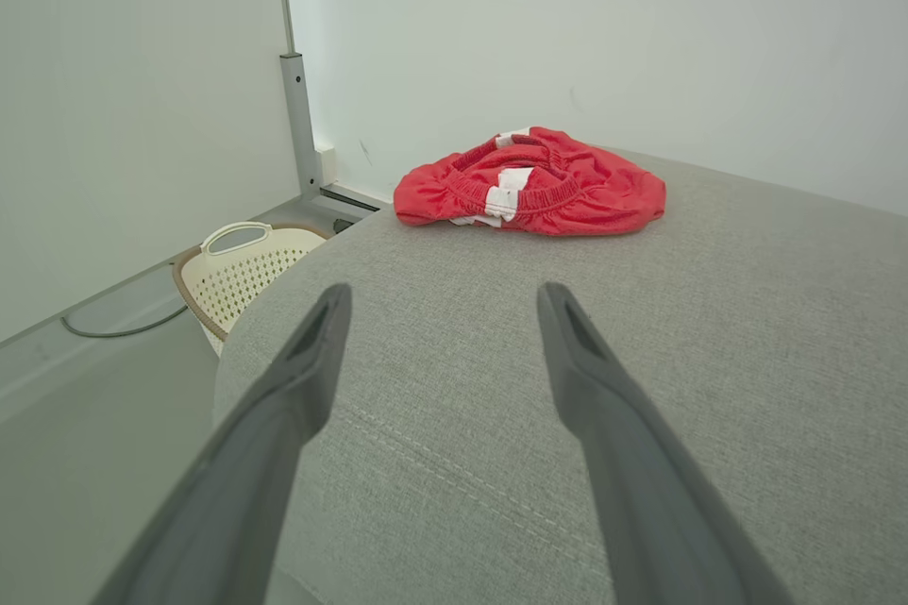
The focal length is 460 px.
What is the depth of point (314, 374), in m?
0.082
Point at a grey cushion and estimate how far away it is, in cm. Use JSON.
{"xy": [817, 323], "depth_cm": 27.8}
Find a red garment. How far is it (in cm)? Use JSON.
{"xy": [586, 195], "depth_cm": 37.0}
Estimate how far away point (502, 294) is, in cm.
31.4
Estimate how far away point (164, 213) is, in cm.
78.2
